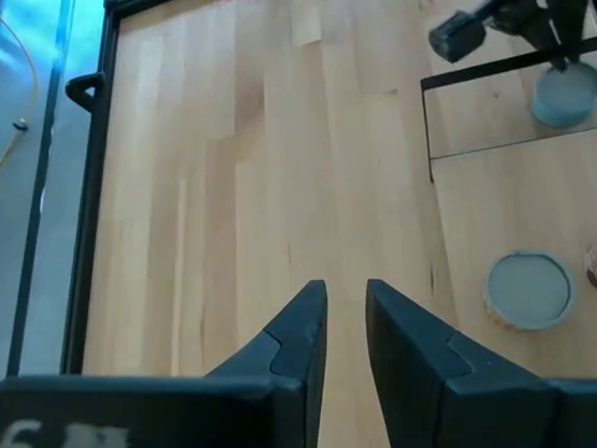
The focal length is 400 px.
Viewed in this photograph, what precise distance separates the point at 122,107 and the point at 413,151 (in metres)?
0.497

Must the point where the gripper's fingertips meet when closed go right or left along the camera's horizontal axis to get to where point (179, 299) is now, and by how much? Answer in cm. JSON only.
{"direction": "left", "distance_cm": 17.1}

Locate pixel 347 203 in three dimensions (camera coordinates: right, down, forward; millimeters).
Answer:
(61, -25, 500)

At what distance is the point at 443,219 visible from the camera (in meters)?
0.410

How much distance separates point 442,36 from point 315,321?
332mm

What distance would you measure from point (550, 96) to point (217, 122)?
434mm

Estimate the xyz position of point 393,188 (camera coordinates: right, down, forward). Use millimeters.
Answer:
(115, -43, 486)

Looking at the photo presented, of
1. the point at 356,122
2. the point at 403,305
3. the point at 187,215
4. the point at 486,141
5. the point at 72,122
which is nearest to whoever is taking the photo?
the point at 403,305

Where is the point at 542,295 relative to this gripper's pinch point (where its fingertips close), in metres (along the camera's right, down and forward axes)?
(0.184, 0.037, 0.207)

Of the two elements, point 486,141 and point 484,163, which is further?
point 486,141

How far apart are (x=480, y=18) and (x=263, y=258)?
1.135ft

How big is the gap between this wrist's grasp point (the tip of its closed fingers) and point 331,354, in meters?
0.367

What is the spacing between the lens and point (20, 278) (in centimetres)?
188.0

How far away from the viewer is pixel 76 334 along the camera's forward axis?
22.36 inches

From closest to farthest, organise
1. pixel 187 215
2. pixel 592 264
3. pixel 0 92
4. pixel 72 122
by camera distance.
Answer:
1. pixel 592 264
2. pixel 187 215
3. pixel 72 122
4. pixel 0 92

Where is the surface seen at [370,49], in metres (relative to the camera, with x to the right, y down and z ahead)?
(0.100, -0.243, 0.560)

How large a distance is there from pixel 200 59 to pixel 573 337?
0.634 meters

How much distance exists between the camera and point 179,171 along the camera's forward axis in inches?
23.94

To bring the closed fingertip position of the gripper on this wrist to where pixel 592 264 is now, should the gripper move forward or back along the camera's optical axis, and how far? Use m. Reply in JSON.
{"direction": "forward", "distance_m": 0.227}

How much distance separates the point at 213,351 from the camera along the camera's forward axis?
502 millimetres

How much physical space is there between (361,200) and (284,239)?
10.9 centimetres

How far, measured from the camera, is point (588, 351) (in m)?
0.336

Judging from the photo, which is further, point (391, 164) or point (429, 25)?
point (429, 25)

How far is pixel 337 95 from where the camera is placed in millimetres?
553

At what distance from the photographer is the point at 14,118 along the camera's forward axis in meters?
2.279

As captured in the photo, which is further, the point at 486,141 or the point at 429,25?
the point at 429,25

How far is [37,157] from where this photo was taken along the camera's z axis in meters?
2.105
